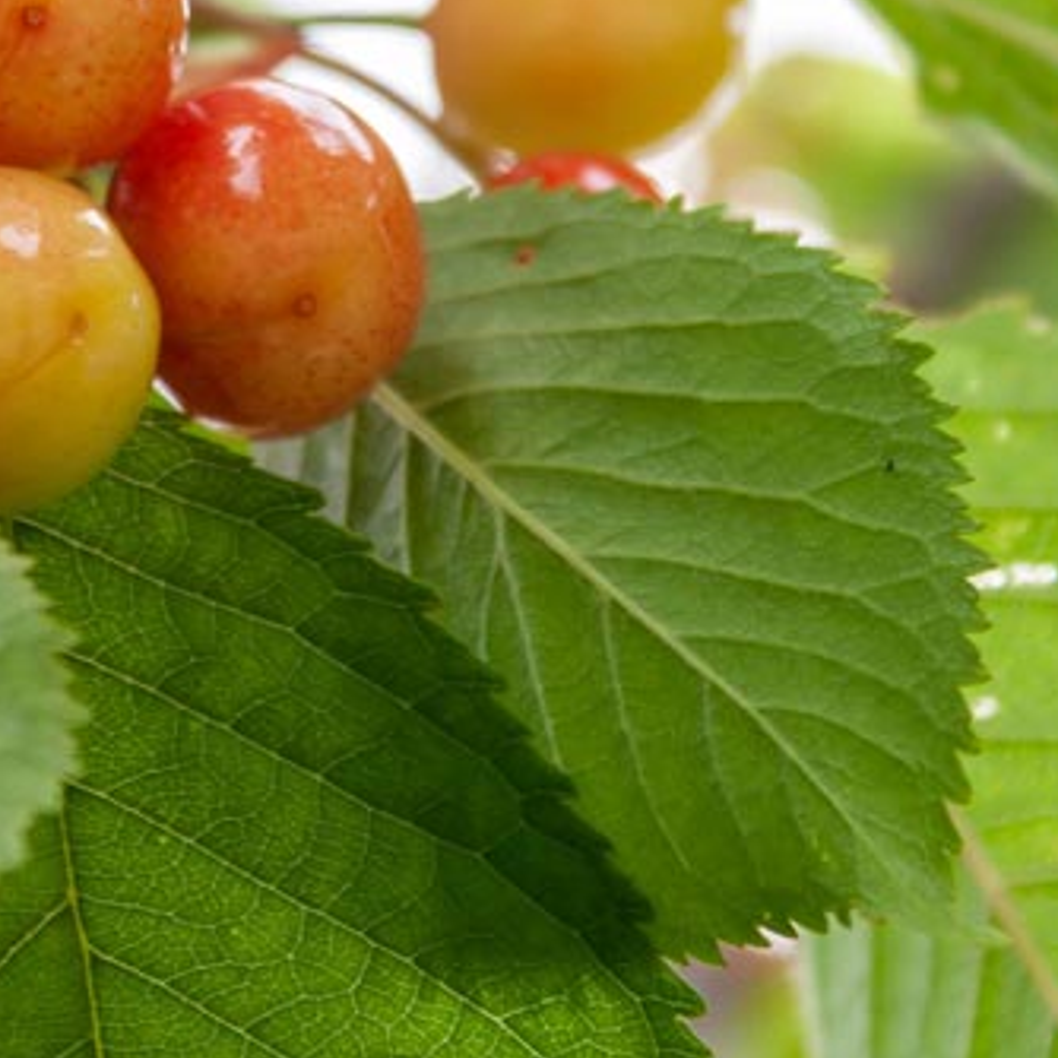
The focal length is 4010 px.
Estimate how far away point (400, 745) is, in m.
0.22
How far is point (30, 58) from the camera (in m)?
0.22
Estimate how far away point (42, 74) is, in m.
0.22
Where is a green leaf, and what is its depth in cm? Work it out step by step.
Pixel: (688, 546)
Opposite edges: (486, 197), (910, 913)
Span in pixels = sqrt((910 - 486)^2 + (913 - 197)^2) = 832 px
Real span ≈ 4.8 cm
Depth = focal length * real span / span in pixels = 4010 * 4.8 / 832 = 23.1 cm
